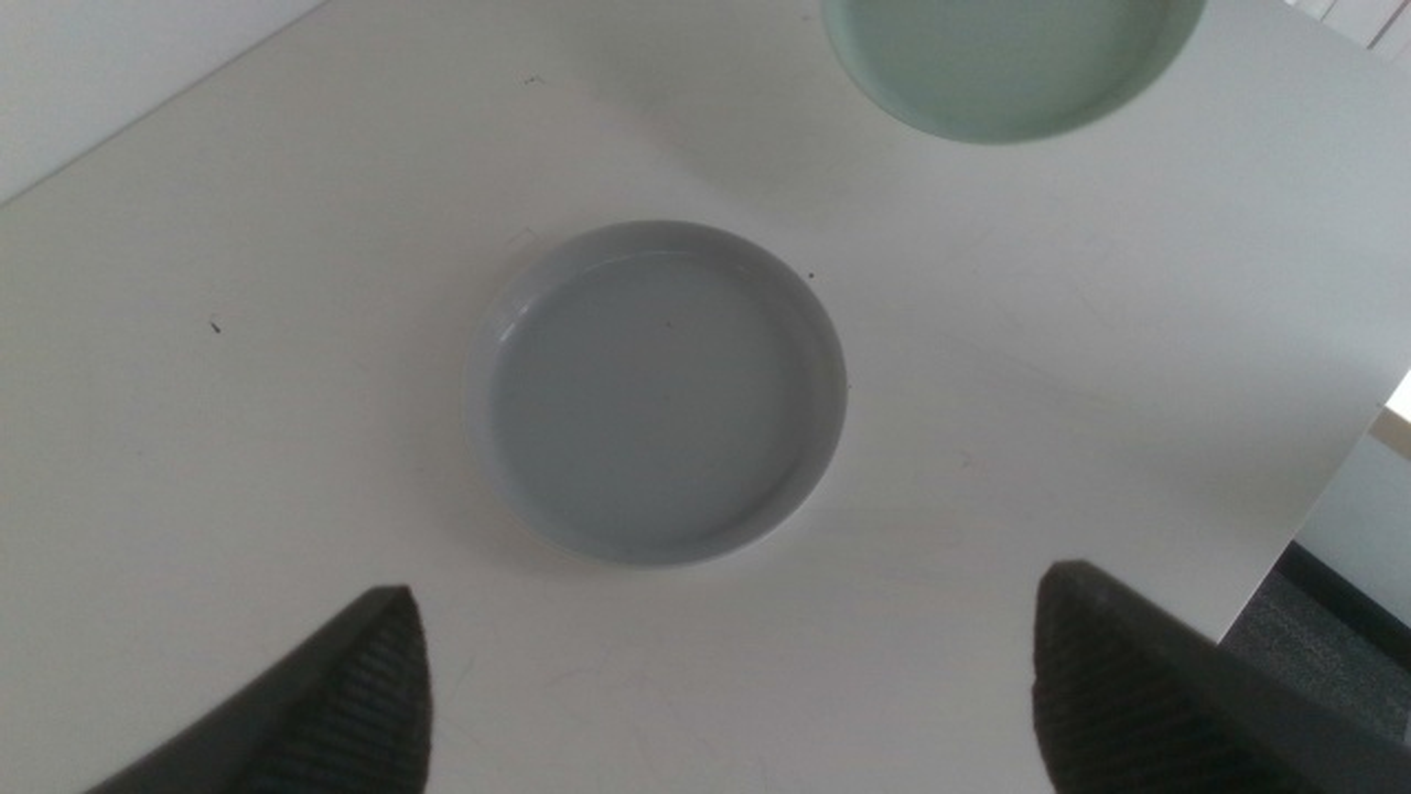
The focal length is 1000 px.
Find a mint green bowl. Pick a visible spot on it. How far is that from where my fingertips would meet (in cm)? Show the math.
Where the fingertips would meet: pixel (738, 657), depth: about 11.9 cm
Mint green bowl: pixel (993, 69), depth: about 48.4 cm
Forward = object depth - fingertip depth = 48.4 - 11.9 = 36.5 cm
Right of the fingertips: about 13.5 cm
Down from the fingertips: about -18.9 cm
Distance = sqrt(forward^2 + right^2 + down^2) = sqrt(36.5^2 + 13.5^2 + (-18.9)^2) = 43.3 cm
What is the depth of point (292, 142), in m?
0.596
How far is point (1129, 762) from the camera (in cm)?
9.7
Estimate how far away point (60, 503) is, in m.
0.481
